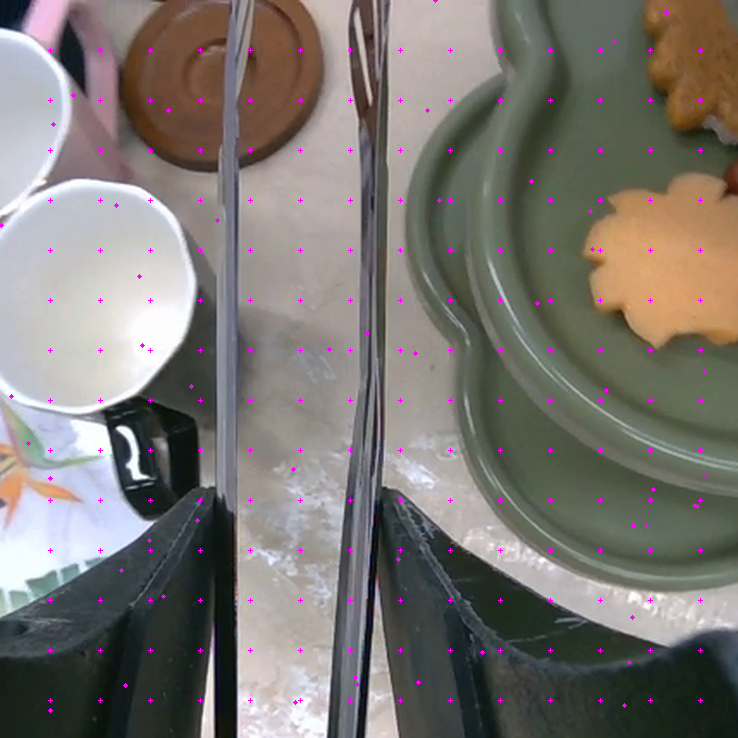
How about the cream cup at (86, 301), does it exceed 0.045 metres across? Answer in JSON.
{"answer": true}
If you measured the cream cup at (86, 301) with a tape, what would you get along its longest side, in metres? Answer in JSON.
{"answer_m": 0.102}
